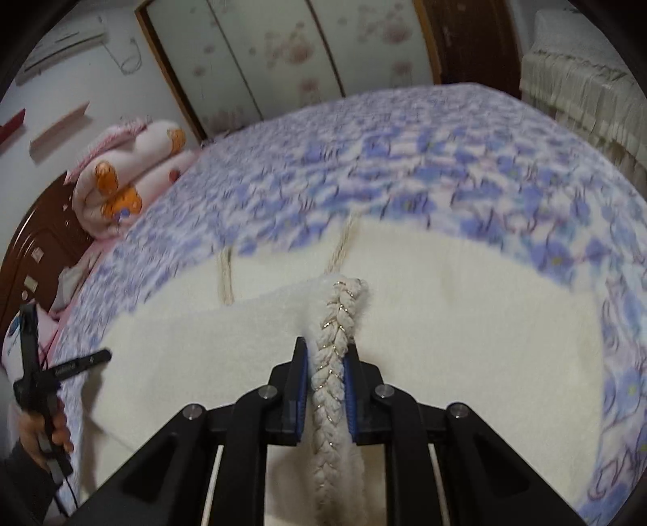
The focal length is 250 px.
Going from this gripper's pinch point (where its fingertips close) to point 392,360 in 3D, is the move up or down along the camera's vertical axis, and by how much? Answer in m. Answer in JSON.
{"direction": "down", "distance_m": 0.024}

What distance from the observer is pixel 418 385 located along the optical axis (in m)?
0.152

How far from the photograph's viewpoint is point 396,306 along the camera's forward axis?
19.8 cm

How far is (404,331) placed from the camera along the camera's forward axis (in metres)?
0.182

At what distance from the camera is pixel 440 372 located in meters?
0.152

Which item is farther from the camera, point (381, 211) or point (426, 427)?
point (381, 211)

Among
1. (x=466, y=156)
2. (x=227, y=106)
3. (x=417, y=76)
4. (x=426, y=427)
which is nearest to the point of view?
(x=426, y=427)

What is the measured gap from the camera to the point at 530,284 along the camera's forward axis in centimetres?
16.2

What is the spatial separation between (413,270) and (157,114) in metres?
2.315

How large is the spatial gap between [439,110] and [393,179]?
47.3cm

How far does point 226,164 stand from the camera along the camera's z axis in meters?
0.780

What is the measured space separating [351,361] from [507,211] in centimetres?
26.5

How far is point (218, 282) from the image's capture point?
0.964 ft

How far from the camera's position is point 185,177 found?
877 mm

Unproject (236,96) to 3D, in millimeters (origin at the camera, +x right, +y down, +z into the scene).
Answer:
(-715, -1487, 1521)

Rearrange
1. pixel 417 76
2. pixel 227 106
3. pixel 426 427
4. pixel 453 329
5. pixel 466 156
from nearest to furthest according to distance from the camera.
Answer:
1. pixel 426 427
2. pixel 453 329
3. pixel 466 156
4. pixel 417 76
5. pixel 227 106

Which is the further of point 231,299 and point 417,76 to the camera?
point 417,76

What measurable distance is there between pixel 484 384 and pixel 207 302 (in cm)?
29.2

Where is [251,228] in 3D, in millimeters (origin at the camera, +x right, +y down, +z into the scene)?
(-116, -80, 378)

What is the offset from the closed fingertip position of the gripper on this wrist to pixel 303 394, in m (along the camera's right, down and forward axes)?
(-0.009, 0.003, -0.050)

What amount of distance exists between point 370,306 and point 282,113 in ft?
6.508

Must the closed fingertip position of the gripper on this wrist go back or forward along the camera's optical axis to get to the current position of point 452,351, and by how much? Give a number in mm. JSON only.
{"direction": "forward", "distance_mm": 29}

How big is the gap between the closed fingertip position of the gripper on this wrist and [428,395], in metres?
0.084

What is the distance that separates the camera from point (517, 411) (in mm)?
110

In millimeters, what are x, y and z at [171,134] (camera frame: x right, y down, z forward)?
(-772, -728, 918)

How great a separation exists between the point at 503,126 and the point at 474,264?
471 mm

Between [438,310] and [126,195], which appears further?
[126,195]
